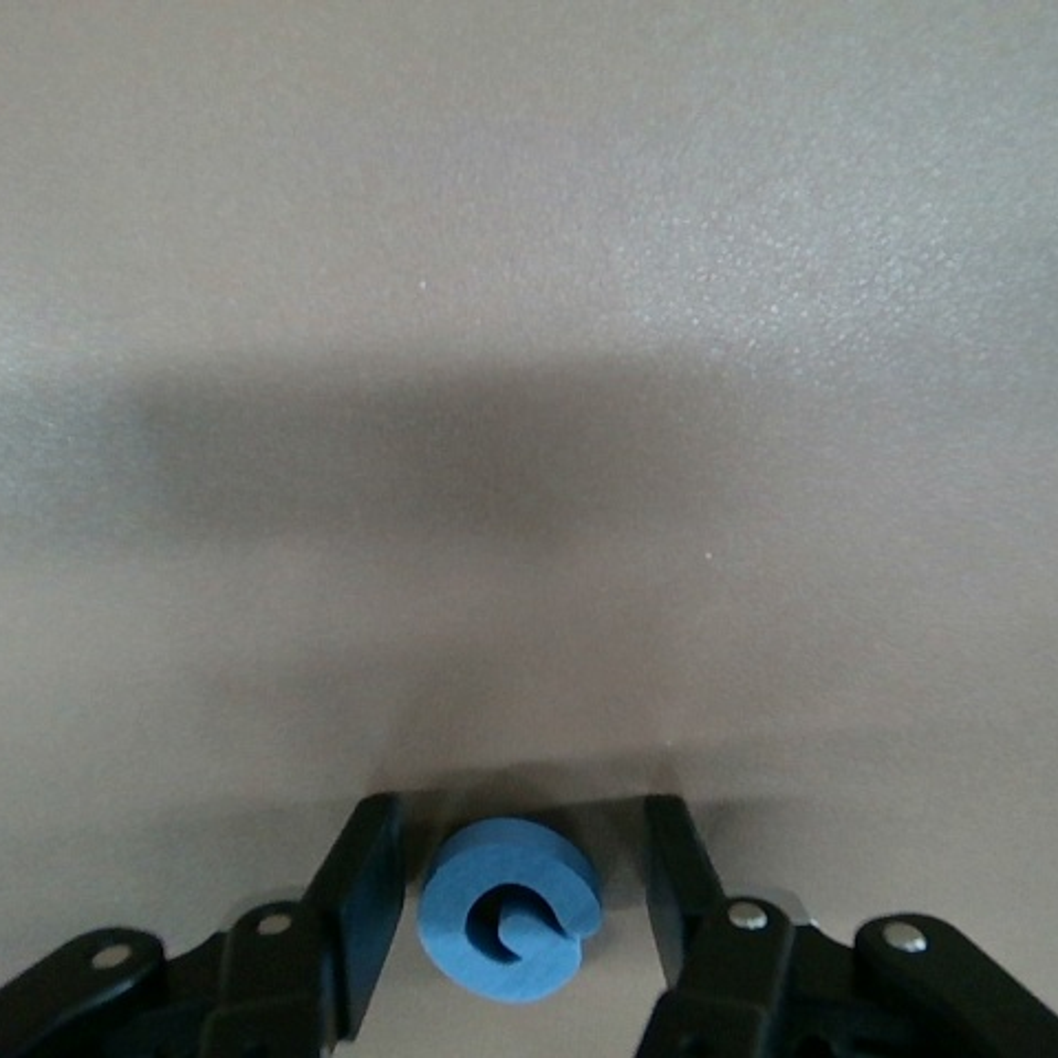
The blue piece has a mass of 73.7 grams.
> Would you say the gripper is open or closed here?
It's open
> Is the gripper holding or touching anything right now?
No, there's just a blue object between its fingers
> How wide is the blue round letter at (x=512, y=909) where the fingers would close on it (inches)?
1.2 in
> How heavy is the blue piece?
73.7 grams
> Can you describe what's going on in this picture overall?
Two black gripper fingers reach in from the bottom of the view over a plain, greyish-beige surface. Between them sits a rounded blue piece shaped like a letter G or a curl. The rest of the surface is empty apart from soft shadows and some shiny glare.
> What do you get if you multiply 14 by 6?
84
